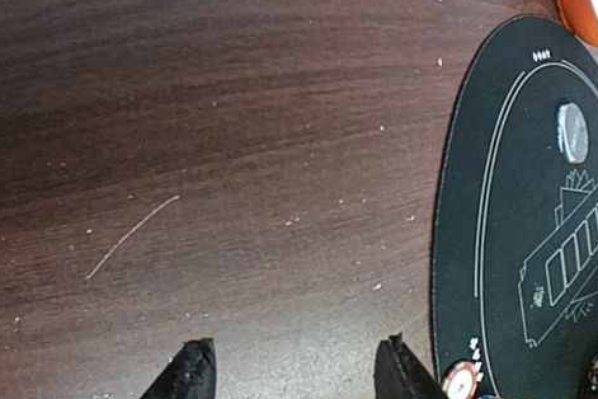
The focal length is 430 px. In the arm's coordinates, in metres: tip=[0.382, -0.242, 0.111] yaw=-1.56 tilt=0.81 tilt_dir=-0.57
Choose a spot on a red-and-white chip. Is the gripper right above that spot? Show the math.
Red-and-white chip: at (458, 383)
Where the gripper would land: (186, 298)
Offset right in the picture ≈ 0.185 m
Offset up in the picture ≈ -0.079 m
Picture right, in the arm's axes = (cos(yaw), sin(yaw)) = (cos(-1.56), sin(-1.56)) = (0.011, -1.000)
Picture up, in the arm's axes = (-sin(yaw), cos(yaw)) = (1.000, 0.011)
Move = offset right × picture right + offset up × picture up = 0.185 × (0.011, -1.000) + (-0.079) × (1.000, 0.011) = (-0.077, -0.186) m
Goal = tip + move = (0.382, -0.242) + (-0.077, -0.186) = (0.305, -0.428) m
Length of the move = √((-0.077)² + (-0.186)²) = 0.201 m
Lined up (within 0.02 m)? 0.201 ≥ 0.02, so no
